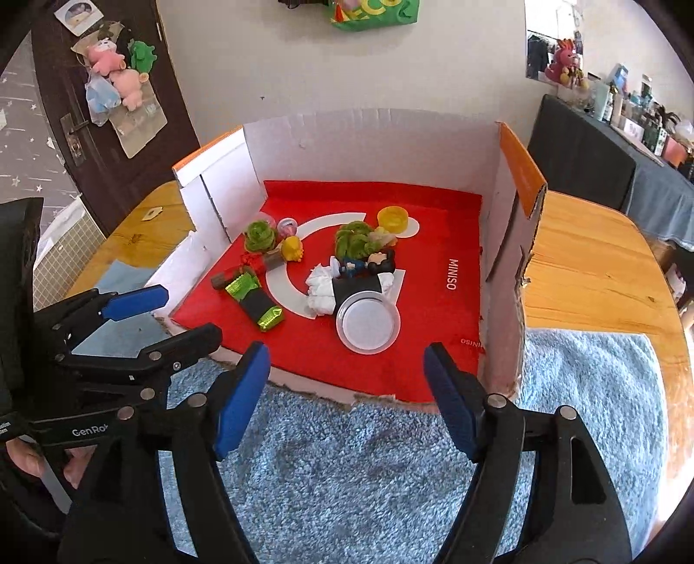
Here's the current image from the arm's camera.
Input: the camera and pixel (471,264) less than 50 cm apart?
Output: yes
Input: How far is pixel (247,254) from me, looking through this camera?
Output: Somewhere near 24.4 cm.
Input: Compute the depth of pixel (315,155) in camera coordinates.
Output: It's 27.1 cm away.
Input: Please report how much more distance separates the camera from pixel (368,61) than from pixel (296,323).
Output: 66.0 cm behind.
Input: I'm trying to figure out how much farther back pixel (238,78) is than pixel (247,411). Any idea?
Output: About 91.6 cm further away.
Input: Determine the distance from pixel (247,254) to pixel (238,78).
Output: Just about 131.3 cm.
